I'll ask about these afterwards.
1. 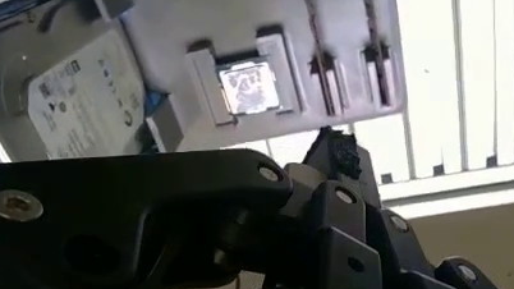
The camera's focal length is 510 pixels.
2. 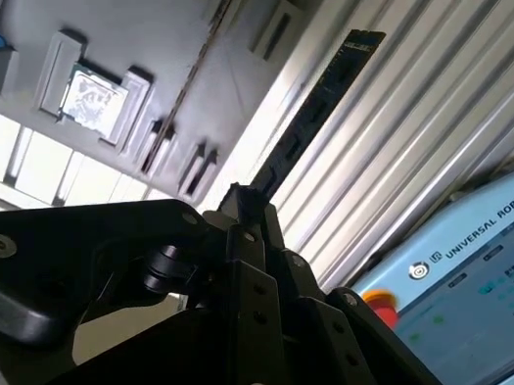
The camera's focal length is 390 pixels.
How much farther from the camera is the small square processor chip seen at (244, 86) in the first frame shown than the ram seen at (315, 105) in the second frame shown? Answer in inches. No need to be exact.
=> 7
